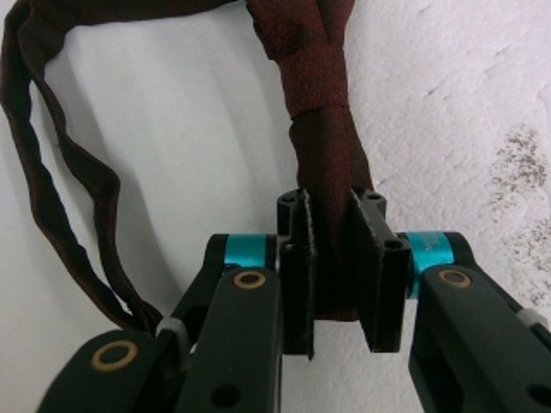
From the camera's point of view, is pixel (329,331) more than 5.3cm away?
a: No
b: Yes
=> b
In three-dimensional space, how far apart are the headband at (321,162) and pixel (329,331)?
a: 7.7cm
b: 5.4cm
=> b
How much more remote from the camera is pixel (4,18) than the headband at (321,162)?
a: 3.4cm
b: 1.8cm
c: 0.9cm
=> a
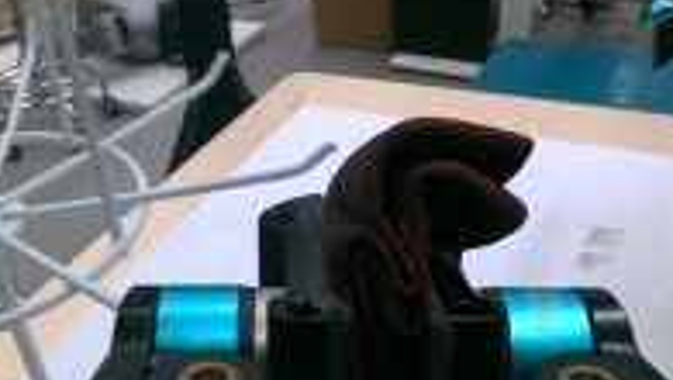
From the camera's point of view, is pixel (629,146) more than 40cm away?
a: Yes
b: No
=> a
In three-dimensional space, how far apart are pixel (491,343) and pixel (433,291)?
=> 1.1cm.
